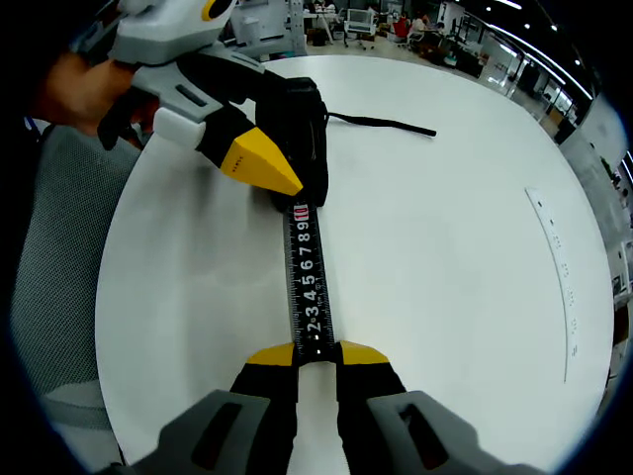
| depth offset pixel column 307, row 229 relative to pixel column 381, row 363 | 60 mm |
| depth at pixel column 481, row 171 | 187 mm |
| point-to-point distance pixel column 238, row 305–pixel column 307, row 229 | 72 mm |
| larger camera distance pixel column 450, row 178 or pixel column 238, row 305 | pixel column 450, row 178 |
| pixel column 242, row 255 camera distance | 151 mm |
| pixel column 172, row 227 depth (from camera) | 164 mm |
